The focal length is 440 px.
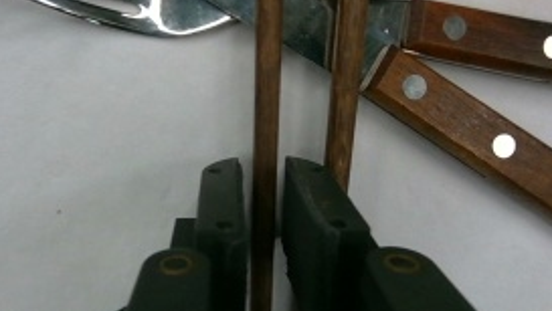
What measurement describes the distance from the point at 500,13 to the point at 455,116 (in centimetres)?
3.6

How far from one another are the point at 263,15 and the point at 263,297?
2.39 inches

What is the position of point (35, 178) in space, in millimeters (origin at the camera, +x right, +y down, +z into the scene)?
(-58, 6, 100)

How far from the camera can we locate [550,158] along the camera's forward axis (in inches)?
4.68

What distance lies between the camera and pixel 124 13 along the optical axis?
0.10m

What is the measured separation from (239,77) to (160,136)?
0.081 ft

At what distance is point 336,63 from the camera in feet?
0.35

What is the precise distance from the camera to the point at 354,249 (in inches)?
2.89

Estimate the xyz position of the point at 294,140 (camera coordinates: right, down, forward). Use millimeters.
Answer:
(4, -4, 112)

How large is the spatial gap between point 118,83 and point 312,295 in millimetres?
68

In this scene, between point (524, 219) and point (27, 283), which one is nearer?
point (27, 283)

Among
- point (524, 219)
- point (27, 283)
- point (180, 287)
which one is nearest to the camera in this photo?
point (180, 287)

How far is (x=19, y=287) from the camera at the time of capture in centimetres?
10.0

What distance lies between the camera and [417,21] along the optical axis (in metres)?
0.11

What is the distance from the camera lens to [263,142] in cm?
9.3

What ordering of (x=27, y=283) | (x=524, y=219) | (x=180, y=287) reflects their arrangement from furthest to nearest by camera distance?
(x=524, y=219) > (x=27, y=283) > (x=180, y=287)

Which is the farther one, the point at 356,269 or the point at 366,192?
the point at 366,192

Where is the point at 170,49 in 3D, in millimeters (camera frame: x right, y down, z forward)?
(-26, -26, 107)

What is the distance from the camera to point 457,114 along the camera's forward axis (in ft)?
0.37

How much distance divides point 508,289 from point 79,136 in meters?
0.12

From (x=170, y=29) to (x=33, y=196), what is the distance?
0.05 m

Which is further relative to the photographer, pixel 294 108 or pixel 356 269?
pixel 294 108

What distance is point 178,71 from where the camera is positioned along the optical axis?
108 millimetres
